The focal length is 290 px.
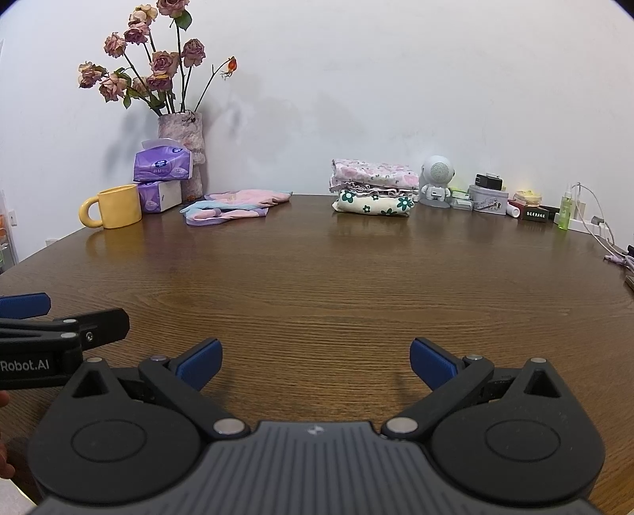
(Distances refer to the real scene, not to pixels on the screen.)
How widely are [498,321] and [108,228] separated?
68.1 centimetres

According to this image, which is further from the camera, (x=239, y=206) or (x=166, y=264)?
(x=239, y=206)

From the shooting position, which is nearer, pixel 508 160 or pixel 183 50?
pixel 183 50

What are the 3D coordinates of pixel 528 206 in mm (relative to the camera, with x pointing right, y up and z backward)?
(581, 161, -648)

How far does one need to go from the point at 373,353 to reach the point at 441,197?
0.621m

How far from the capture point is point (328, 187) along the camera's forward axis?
2.597 ft

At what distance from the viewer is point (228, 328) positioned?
0.232 metres

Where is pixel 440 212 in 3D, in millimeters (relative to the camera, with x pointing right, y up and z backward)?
(285, 122, -635)

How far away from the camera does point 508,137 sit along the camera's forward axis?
2.189 ft

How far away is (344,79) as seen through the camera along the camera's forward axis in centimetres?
67.3

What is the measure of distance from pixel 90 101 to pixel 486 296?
1305 millimetres

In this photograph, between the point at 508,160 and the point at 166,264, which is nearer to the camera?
the point at 166,264

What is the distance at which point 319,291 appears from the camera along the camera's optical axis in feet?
0.960

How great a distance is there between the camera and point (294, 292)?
0.290 meters

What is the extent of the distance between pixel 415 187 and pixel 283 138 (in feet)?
1.318

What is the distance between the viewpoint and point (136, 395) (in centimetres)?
7.3

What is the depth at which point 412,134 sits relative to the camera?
2.335ft
